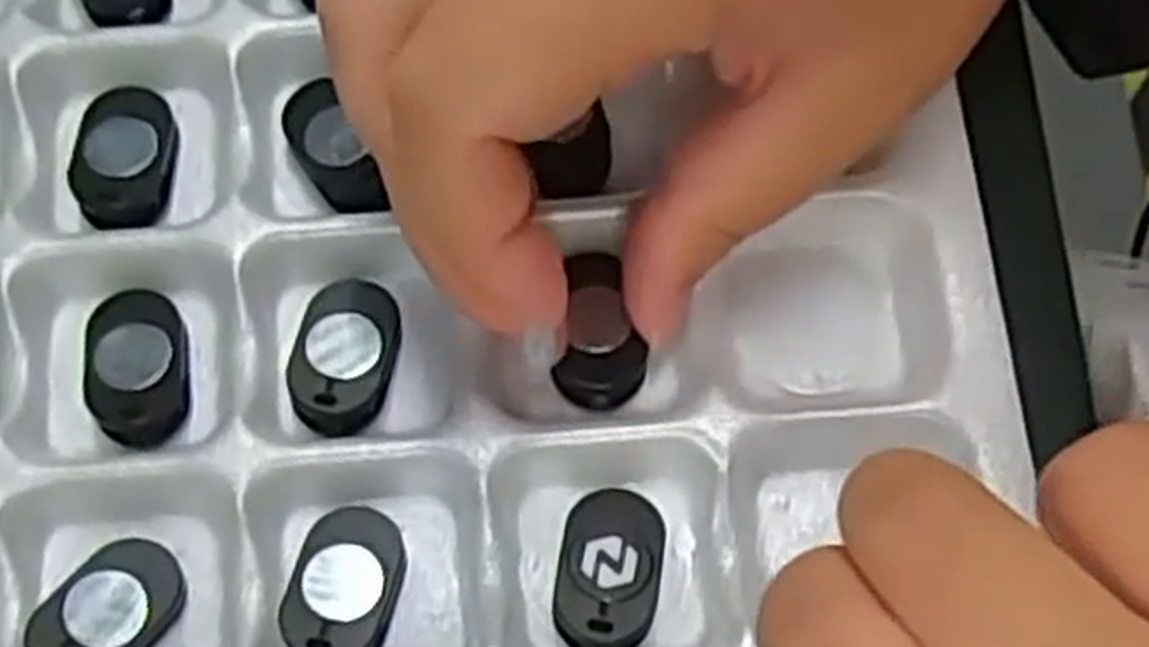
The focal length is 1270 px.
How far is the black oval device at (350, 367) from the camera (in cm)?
23.3
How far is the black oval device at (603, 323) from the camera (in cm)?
23.3
